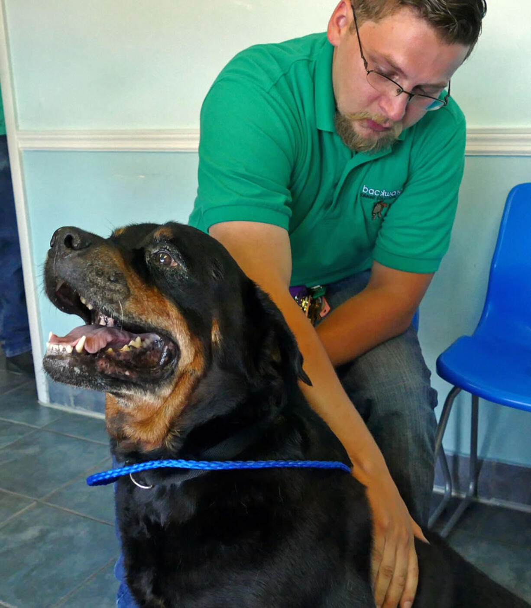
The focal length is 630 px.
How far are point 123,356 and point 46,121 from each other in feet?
6.84

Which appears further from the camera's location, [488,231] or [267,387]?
[488,231]

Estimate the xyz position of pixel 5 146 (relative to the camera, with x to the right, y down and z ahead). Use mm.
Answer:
(-1252, -758, 3023)

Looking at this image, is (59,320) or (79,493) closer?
(79,493)

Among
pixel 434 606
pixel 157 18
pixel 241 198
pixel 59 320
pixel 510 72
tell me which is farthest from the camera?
pixel 59 320

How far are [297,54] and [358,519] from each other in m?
1.14

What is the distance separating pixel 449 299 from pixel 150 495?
1483 millimetres

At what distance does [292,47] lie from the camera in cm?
166

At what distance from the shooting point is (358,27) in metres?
1.43

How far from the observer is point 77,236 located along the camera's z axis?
3.74 ft

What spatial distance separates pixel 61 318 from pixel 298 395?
209cm

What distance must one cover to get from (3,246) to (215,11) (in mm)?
1605

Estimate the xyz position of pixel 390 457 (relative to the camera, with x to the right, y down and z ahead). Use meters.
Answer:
(0.32, 0.39, 1.59)

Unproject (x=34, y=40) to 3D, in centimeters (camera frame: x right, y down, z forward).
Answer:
(-102, -117, 279)

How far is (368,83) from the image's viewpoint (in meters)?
1.45

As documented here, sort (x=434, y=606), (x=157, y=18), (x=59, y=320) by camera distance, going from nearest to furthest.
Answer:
(x=434, y=606)
(x=157, y=18)
(x=59, y=320)

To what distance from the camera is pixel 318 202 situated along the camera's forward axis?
1.66m

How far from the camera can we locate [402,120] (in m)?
1.53

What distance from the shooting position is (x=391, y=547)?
1184mm

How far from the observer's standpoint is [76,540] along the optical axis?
2.14 m

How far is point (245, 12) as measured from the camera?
2346 mm

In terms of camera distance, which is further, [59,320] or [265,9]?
[59,320]

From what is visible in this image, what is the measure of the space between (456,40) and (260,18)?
118cm
